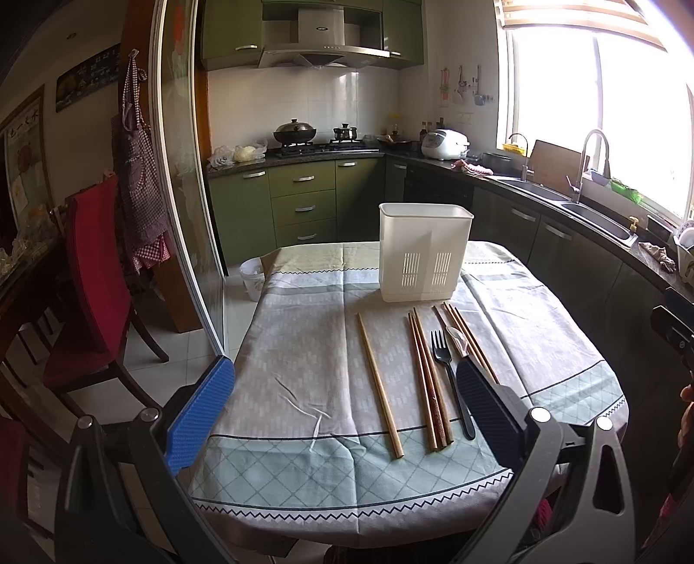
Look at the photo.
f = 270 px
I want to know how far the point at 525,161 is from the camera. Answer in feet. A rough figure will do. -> 4 feet
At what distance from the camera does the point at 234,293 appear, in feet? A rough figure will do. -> 6 feet
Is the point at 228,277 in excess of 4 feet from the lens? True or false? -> true
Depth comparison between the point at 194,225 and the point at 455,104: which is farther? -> the point at 455,104
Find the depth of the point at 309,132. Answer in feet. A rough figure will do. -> 6 feet
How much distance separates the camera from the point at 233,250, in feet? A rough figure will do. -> 6 feet
